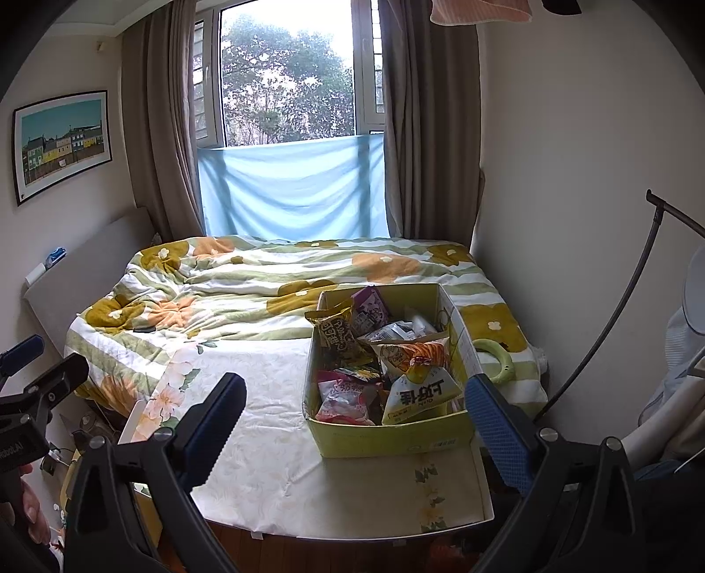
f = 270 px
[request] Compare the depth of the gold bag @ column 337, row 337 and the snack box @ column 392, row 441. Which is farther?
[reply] The gold bag is the farther one.
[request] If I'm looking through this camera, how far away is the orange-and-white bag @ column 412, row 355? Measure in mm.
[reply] Around 339 millimeters.
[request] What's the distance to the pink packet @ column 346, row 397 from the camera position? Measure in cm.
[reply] Roughly 35.3 centimeters from the viewpoint.
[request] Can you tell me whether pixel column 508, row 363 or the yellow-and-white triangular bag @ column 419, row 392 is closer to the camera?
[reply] It looks like the yellow-and-white triangular bag @ column 419, row 392 is nearer.
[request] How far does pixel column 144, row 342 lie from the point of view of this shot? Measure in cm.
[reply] Roughly 84.4 centimeters.
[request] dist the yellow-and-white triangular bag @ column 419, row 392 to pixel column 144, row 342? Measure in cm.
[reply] 106.9 centimeters or so.
